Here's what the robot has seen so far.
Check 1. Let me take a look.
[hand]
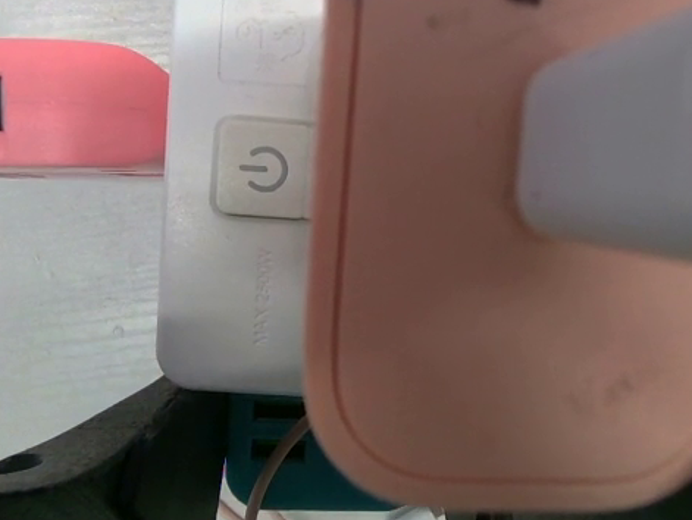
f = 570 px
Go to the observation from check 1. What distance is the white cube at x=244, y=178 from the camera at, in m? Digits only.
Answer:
0.077
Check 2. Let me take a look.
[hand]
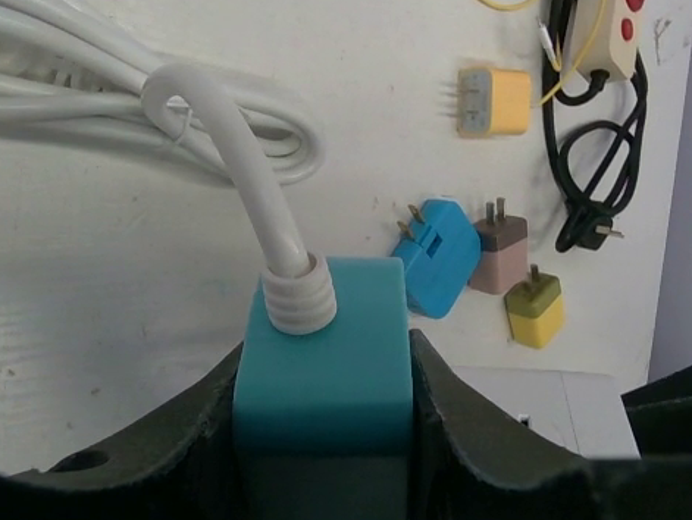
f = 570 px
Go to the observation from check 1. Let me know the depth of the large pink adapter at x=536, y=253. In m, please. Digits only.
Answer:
0.051
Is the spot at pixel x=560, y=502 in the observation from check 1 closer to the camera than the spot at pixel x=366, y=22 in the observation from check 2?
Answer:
yes
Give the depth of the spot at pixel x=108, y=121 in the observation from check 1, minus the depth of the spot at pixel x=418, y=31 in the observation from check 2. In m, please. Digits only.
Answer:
-0.242
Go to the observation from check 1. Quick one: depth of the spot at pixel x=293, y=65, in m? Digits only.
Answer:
0.075
